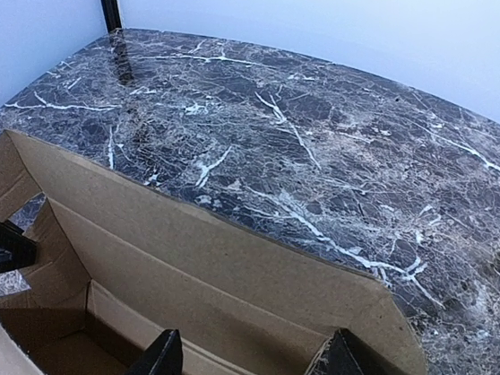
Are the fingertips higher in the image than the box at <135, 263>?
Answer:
No
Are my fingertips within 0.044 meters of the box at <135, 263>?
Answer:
No
